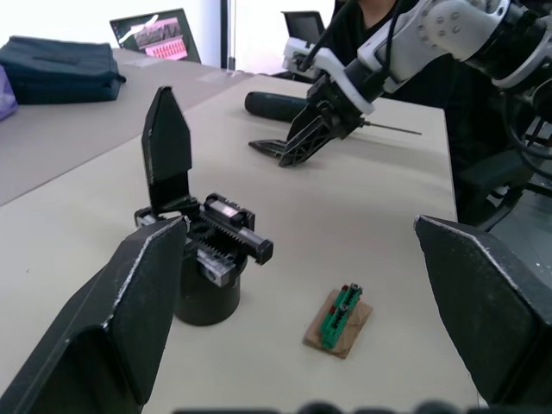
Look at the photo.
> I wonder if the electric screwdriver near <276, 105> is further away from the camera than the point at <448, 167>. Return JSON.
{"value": true}
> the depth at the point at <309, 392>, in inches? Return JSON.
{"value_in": 7.4}
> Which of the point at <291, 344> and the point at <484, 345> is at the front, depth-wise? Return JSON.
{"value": "point at <484, 345>"}
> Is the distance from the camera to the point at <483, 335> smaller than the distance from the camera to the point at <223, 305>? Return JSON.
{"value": true}
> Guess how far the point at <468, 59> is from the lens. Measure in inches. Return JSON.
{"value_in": 12.4}
